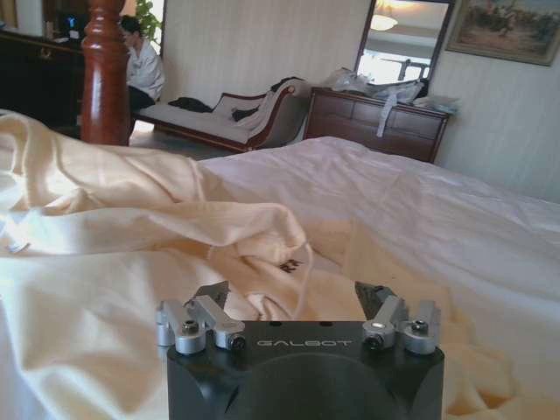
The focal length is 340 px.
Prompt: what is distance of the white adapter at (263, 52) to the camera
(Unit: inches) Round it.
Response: I don't see the white adapter anywhere in the frame.

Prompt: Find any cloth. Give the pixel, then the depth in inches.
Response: (131, 219), 11 in

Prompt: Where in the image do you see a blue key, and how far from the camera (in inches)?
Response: I'd need a view that shows the blue key, and this one doesn't.

